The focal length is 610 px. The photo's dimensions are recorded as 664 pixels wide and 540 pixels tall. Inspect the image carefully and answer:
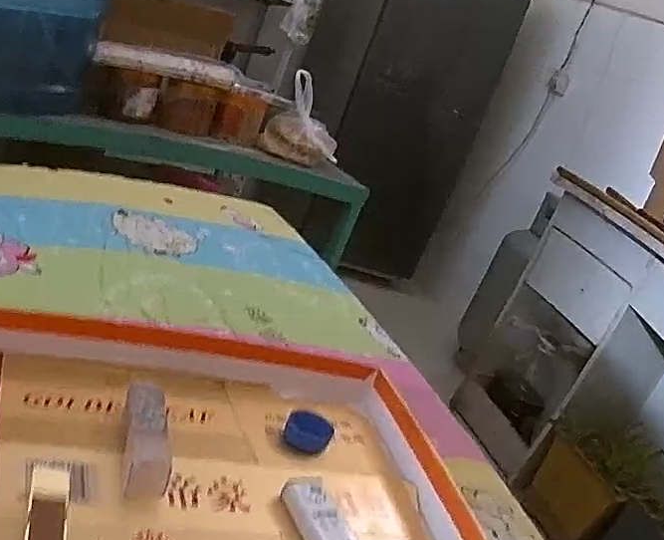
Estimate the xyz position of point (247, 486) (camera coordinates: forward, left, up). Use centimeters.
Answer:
(30.7, 4.4, -11.4)

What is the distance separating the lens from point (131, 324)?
359 mm

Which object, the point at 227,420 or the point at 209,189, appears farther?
the point at 209,189

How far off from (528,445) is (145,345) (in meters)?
1.364

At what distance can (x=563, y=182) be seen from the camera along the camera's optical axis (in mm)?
1497

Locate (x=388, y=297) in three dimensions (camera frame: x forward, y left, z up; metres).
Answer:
(2.371, -0.218, -0.099)

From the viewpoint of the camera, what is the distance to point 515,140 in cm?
236.6

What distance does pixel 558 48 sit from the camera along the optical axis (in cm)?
222.9

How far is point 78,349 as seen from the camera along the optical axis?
0.347m

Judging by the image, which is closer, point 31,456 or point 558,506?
point 31,456

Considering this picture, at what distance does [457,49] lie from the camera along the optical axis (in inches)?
84.12

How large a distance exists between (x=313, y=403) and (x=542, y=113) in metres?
2.184

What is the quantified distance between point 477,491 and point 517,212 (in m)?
2.042

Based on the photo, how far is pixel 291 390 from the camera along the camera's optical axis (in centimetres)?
41.7

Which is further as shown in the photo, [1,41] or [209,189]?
[209,189]

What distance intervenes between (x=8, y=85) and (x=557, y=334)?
4.628 feet

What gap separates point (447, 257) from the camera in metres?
2.560
